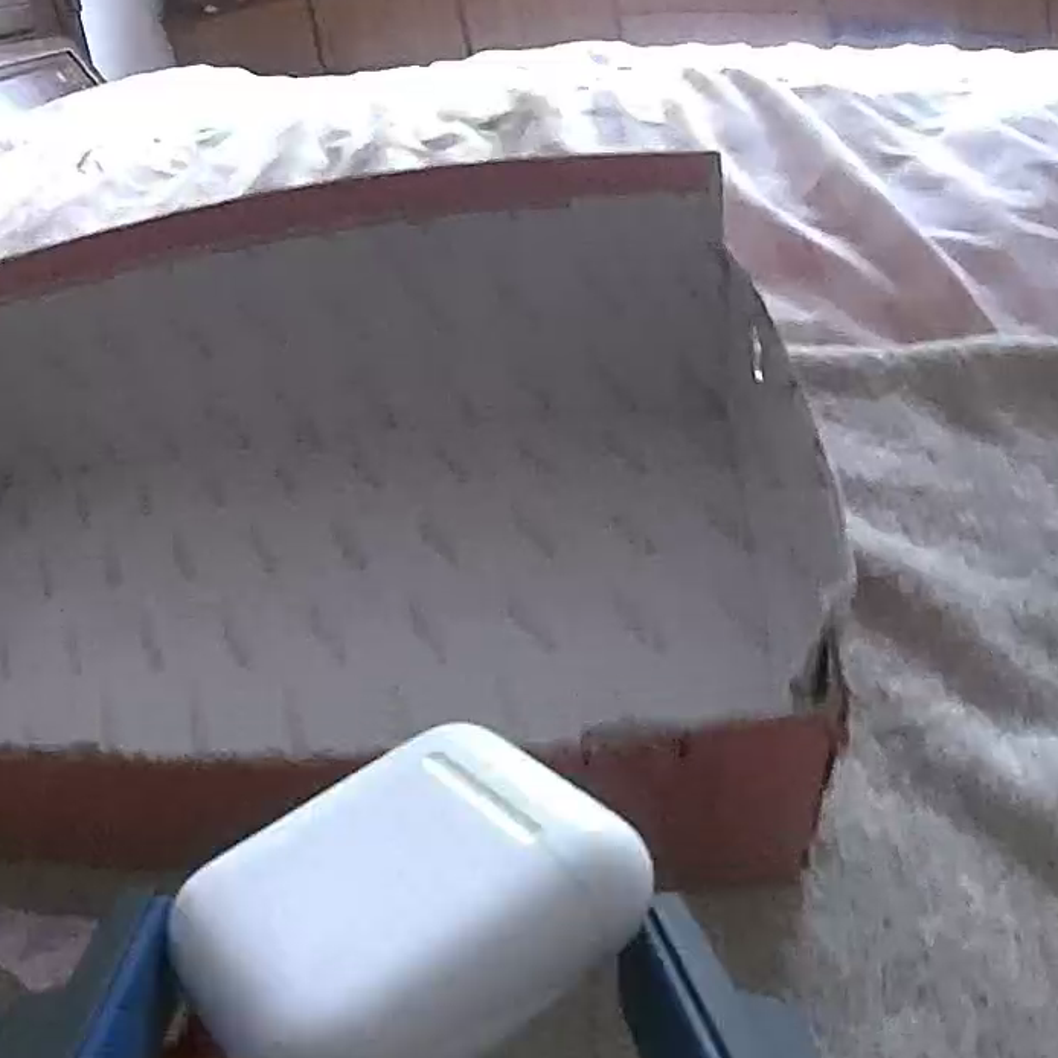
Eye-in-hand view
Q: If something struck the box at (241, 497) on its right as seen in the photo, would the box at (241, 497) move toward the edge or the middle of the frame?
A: the edge
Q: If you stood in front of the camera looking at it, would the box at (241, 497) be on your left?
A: no
